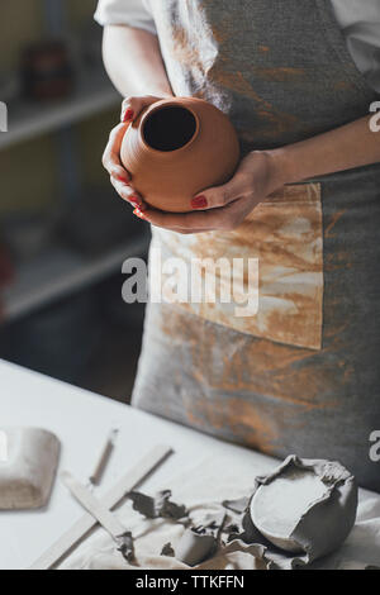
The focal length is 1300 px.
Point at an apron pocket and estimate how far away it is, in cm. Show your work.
Pixel: (253, 269)
Endpoints: (151, 279), (322, 263)
Size in the image = √((322 − 151)² + (279 − 263)²) = 172 px
Real size ≈ 21.8 cm
Depth = focal length × real size ÷ size in the image = 1300 × 21.8 ÷ 172 = 164.8 cm
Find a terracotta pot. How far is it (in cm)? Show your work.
Pixel: (179, 152)
Endpoints: (133, 184), (228, 119)
Size in the image = √((228 − 133)² + (184 − 119)²) = 115 px
Real size ≈ 13.4 cm
Depth = focal length × real size ÷ size in the image = 1300 × 13.4 ÷ 115 = 151.5 cm
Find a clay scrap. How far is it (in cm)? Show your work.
Pixel: (300, 512)
Endpoints: (247, 543), (351, 475)
Size in the image = √((351 − 247)² + (543 − 475)²) = 124 px
Real size ≈ 13.9 cm
Depth = focal length × real size ÷ size in the image = 1300 × 13.9 ÷ 124 = 145.7 cm
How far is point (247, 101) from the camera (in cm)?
158.9
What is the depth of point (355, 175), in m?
1.586
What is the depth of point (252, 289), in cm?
166.0
